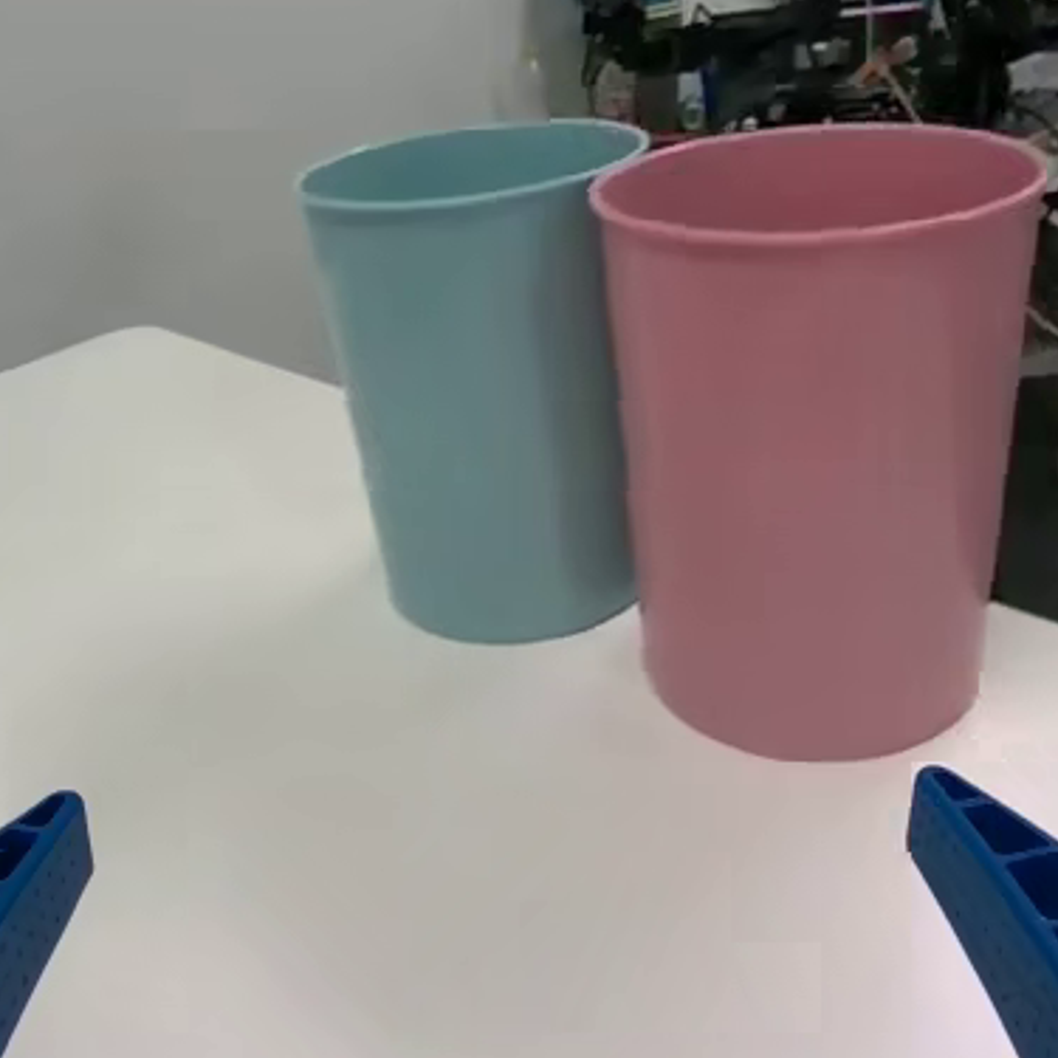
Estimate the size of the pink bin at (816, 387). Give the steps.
True size ≈ 26.4 cm
Opposite edges: (818, 131), (818, 757)
Size in the image = 757 − 131 = 626 px
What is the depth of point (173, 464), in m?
0.78
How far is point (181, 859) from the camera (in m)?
0.45
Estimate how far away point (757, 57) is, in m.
1.24
